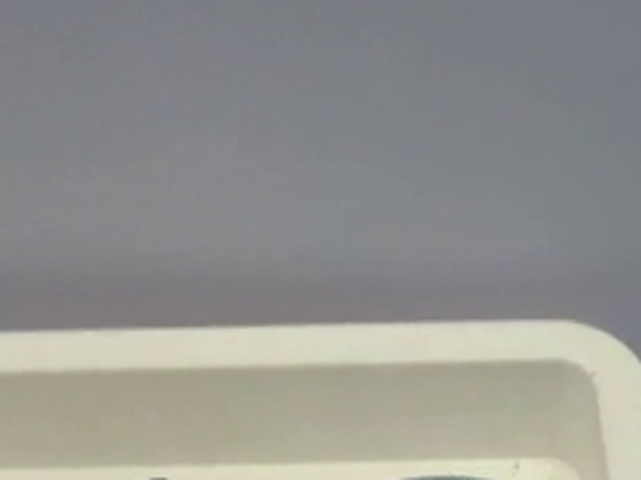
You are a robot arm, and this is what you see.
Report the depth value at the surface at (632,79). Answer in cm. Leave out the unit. 22.1
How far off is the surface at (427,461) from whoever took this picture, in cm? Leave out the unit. 26.5
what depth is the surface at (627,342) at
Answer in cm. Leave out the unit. 26.0
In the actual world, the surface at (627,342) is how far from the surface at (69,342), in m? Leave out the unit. 0.152
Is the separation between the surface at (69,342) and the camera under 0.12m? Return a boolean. False
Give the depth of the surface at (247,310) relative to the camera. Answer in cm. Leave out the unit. 27.2
